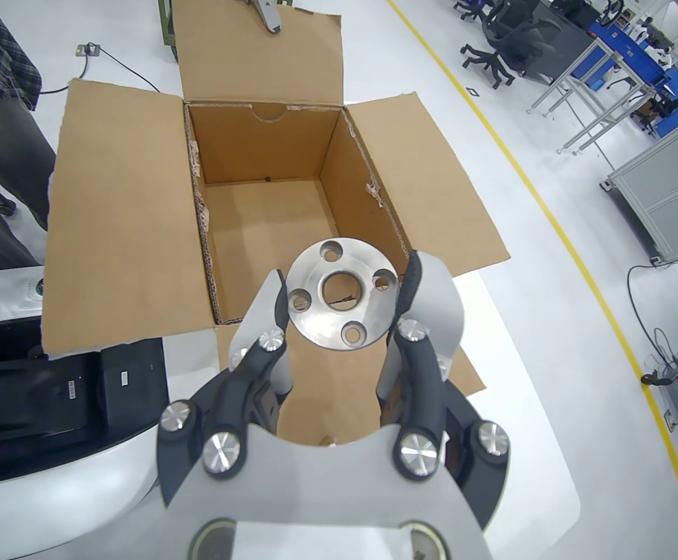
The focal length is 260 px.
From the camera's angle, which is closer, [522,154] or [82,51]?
[82,51]

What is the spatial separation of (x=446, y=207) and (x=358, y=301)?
0.928 ft

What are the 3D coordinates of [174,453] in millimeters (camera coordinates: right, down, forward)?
(-44, 46, 65)

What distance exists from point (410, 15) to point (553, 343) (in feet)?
11.655

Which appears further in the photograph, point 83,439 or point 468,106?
point 468,106

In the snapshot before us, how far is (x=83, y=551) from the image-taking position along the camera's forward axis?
0.425 m

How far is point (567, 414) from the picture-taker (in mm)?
1310

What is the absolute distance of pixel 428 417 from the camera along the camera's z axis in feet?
0.218

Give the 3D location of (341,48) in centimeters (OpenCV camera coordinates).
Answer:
(0.3, -35.0, 37.9)

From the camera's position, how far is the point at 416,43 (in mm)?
2432

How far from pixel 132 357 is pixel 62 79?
1581mm

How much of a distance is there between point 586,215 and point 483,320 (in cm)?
253.0

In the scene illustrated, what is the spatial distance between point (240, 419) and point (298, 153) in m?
0.471

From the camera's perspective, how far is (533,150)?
231.1 centimetres

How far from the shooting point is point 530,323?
1.471m

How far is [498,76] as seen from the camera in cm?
255.2

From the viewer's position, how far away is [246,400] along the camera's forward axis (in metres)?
0.073

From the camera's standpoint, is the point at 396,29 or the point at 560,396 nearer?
the point at 560,396

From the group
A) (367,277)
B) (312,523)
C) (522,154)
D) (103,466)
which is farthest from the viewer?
(522,154)

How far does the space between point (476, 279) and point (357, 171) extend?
34.6 centimetres

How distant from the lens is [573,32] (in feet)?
8.334

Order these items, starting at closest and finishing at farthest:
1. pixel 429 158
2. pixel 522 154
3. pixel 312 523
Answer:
pixel 312 523
pixel 429 158
pixel 522 154

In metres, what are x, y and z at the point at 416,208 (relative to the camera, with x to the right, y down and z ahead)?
(0.097, -0.092, 0.344)
